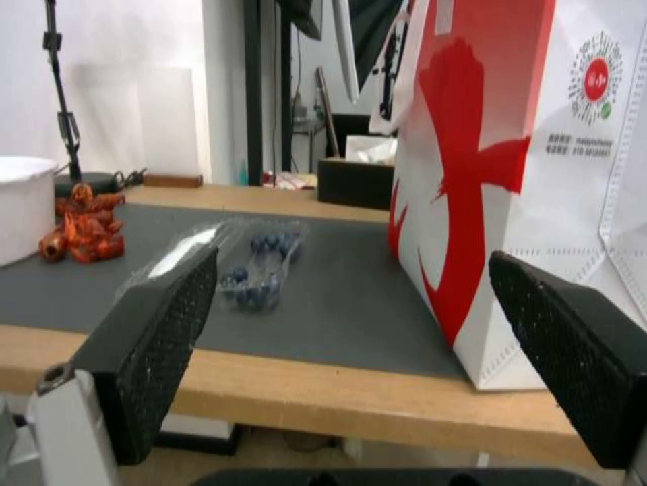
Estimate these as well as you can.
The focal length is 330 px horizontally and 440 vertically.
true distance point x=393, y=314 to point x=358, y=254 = 6.3in
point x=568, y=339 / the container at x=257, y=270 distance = 16.2in
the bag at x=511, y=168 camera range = 9.1in
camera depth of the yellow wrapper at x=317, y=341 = not in this picture
